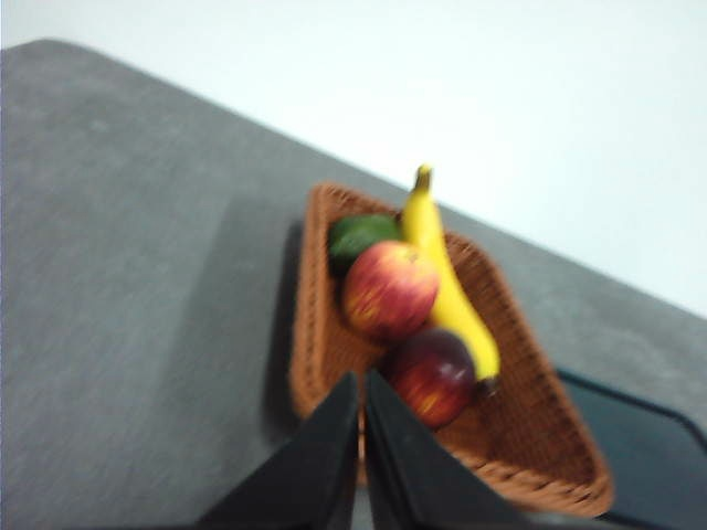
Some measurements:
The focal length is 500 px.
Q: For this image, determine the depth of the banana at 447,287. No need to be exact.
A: 42cm
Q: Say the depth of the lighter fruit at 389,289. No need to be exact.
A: 35cm
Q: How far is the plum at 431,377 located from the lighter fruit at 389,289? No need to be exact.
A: 8cm
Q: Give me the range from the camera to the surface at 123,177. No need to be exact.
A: 43cm
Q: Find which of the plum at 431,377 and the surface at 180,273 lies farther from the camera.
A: the surface at 180,273
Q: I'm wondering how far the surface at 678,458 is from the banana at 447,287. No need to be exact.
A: 28cm
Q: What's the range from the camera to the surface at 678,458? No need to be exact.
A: 47cm
